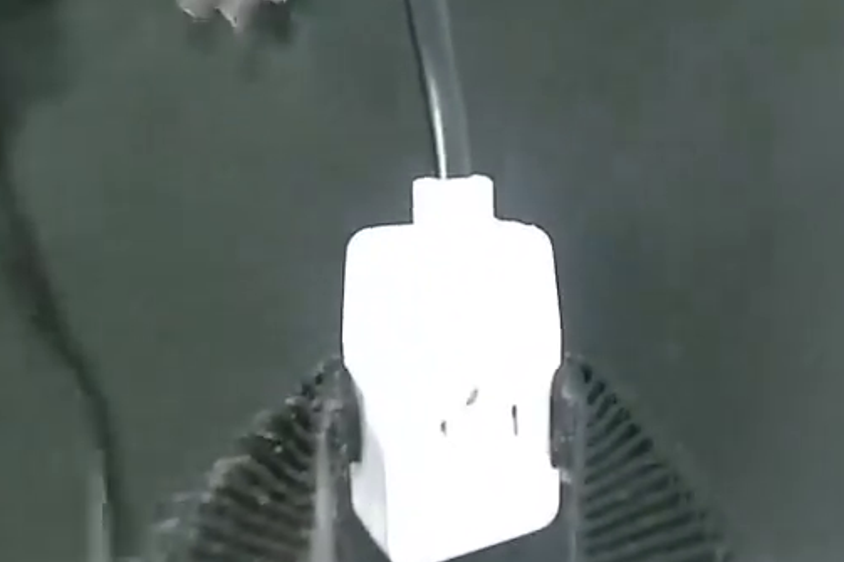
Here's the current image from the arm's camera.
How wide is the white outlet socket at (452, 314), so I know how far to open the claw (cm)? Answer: about 3.4 centimetres
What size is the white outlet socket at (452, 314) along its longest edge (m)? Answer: about 0.063 metres
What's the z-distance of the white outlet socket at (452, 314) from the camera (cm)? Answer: about 12.2 centimetres
